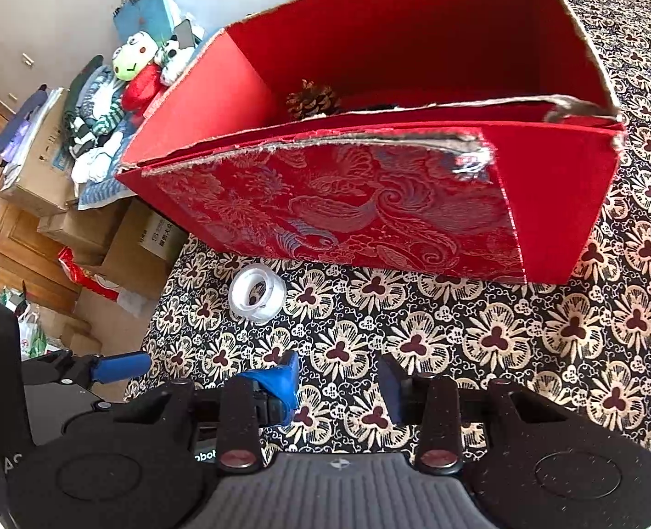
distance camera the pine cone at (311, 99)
0.288 meters
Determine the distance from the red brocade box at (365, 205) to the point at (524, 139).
0.081 meters
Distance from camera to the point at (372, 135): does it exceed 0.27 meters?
No
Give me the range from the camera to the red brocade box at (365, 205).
0.157 meters
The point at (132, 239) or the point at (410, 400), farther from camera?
The point at (132, 239)
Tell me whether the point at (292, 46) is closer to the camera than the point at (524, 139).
No
